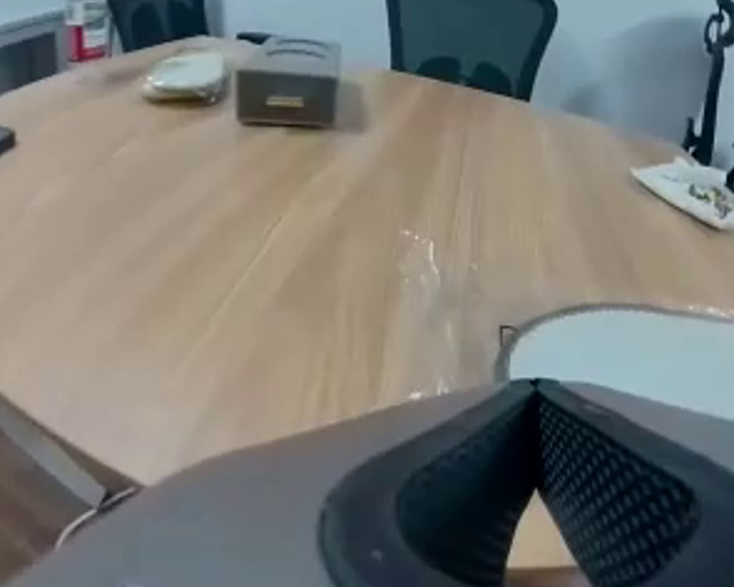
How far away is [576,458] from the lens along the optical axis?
8.3 centimetres

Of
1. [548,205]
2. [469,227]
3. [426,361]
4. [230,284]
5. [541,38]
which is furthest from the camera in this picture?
[541,38]

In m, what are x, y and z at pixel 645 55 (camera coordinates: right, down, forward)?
(1.065, -0.954, 1.018)

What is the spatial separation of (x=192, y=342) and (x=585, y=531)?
21.4 centimetres

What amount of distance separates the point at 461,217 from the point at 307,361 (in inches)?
7.53

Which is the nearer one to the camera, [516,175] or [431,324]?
[431,324]

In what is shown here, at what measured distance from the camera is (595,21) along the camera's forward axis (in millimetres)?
1014

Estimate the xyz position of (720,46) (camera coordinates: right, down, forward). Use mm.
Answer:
(1130, -817, 690)

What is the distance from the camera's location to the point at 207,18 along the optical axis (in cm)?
150.9

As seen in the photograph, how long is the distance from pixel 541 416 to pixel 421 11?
1.068 metres

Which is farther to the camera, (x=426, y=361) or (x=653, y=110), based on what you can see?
(x=653, y=110)

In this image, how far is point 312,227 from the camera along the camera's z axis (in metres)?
0.313

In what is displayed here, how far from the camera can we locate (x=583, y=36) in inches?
42.21

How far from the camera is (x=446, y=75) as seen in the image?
920 millimetres

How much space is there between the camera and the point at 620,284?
0.876 feet

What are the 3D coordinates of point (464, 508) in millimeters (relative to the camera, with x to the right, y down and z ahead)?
(18, 50, 83)

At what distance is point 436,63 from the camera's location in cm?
90.3

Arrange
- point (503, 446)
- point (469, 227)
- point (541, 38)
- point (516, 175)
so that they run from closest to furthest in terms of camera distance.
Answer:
point (503, 446), point (469, 227), point (516, 175), point (541, 38)

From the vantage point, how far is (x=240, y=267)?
0.907 ft

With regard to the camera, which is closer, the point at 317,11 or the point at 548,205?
the point at 548,205

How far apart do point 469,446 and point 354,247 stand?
0.745ft

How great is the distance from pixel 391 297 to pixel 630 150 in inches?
22.66

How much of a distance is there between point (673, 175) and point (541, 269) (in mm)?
317
